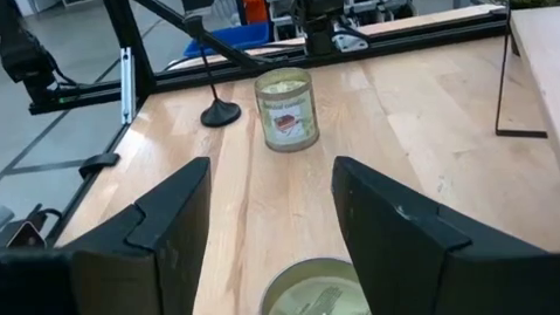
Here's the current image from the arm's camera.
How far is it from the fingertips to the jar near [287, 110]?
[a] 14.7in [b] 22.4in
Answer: a
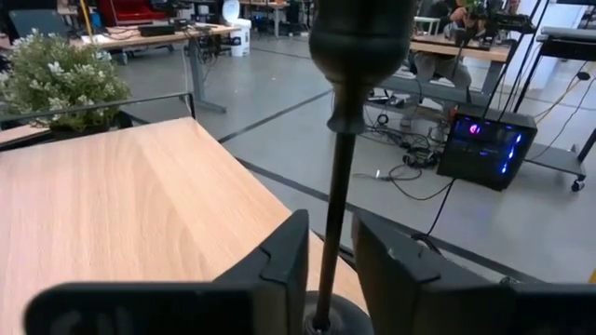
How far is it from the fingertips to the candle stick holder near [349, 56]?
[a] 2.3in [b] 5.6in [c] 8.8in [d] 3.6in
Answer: a
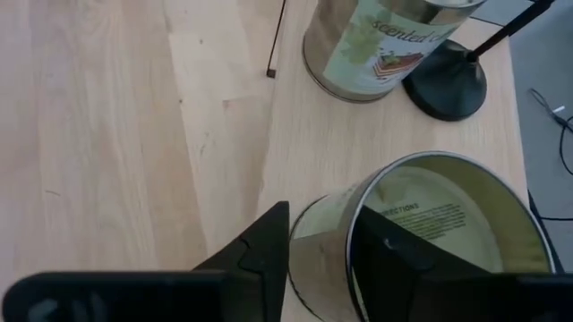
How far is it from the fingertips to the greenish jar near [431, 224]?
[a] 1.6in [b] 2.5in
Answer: b
